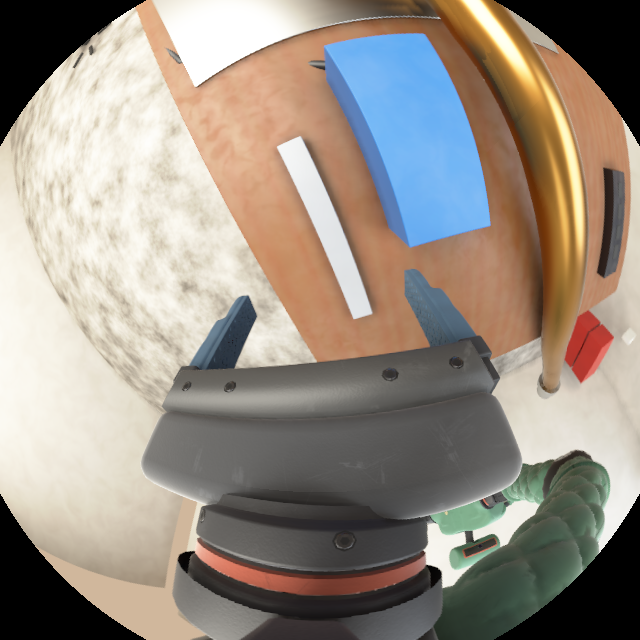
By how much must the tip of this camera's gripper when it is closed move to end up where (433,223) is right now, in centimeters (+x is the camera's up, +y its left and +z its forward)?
(9.9, -13.5, 7.4)

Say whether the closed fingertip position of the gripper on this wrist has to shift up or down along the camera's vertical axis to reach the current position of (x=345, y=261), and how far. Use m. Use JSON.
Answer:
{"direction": "up", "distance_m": 0.080}

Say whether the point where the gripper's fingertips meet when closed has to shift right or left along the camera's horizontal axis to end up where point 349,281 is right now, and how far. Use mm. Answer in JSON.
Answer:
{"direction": "right", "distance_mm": 48}

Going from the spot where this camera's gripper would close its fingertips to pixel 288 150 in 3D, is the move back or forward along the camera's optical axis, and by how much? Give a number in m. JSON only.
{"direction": "forward", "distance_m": 0.102}

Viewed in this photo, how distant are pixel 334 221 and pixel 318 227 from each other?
2.7 cm

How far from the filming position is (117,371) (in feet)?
7.598

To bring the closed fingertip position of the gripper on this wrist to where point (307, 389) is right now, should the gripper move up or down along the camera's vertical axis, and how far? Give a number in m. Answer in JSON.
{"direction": "down", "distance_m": 0.038}

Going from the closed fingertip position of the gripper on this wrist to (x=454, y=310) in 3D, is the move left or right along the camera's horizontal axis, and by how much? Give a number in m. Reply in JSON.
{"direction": "right", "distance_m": 0.061}

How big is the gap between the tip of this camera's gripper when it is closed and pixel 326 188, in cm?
24.3

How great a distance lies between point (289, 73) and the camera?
0.180m

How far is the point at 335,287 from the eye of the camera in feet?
1.344

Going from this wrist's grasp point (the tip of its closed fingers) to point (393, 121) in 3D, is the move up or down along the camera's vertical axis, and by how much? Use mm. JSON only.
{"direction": "up", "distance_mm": 196}

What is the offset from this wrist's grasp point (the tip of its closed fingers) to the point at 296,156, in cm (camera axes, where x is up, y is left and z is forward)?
(22.2, 3.9, 10.8)

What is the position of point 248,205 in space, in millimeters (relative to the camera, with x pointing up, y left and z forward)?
(193, 120, 322)

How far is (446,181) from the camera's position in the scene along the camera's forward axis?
0.629 ft

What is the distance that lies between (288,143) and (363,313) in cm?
32.8

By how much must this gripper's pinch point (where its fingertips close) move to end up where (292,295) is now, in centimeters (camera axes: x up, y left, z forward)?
(2.9, 5.8, 27.3)

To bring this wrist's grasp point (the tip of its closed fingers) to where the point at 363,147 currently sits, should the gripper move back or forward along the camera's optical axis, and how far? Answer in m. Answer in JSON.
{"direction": "forward", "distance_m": 0.086}

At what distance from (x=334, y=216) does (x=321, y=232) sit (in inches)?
1.32

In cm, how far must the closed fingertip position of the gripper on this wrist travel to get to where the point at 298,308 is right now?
29.4
